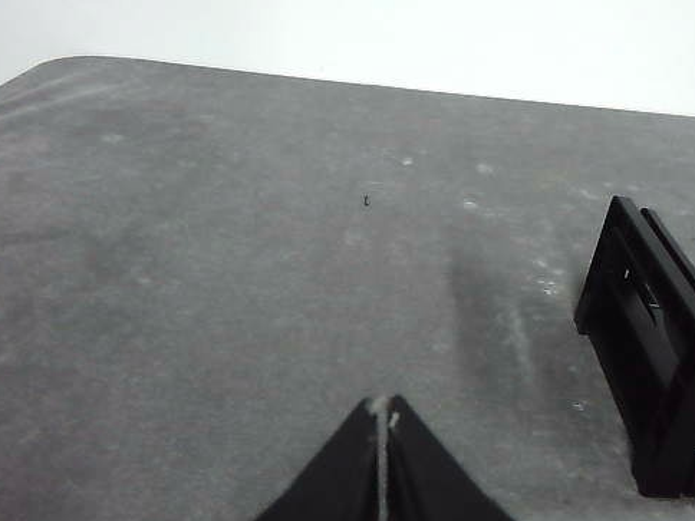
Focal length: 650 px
between pixel x=263, y=231 and pixel x=615, y=240 which is further from camera
Tell me briefly. Pixel x=263, y=231 is more distant.
Please tell me the depth of pixel x=79, y=474 as seen from the camera. In mm, please. Tell me briefly. That's 258 mm.
How far is pixel x=415, y=422 from where the picture was taken, in mm? Tell me briefly. 110 mm from the camera.
In terms of distance to the camera, which is greater: pixel x=345, y=91 or pixel x=590, y=279? Tell me briefly. Pixel x=345, y=91 lies farther out.
Looking at this photo, what's the depth of pixel x=636, y=283, in mm? Tell me briefly. Around 302 mm.
